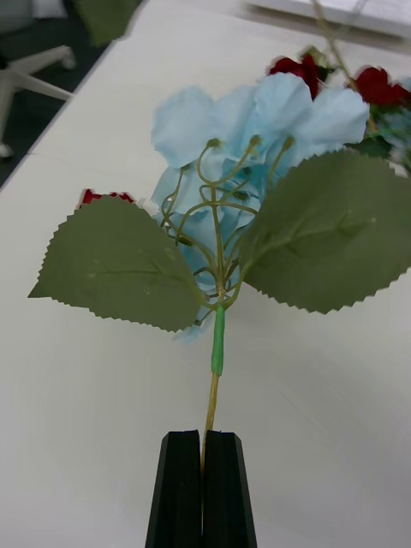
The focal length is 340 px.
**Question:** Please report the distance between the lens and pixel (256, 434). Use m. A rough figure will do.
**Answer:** 0.34 metres

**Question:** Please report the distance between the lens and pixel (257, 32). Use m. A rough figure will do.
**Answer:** 0.63 metres

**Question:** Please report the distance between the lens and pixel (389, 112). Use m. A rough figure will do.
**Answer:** 0.50 metres

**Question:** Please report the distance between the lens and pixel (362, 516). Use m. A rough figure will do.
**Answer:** 0.31 metres

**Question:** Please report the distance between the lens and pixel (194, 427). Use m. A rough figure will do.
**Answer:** 0.34 metres

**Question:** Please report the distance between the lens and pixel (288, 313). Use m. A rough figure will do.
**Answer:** 0.39 metres

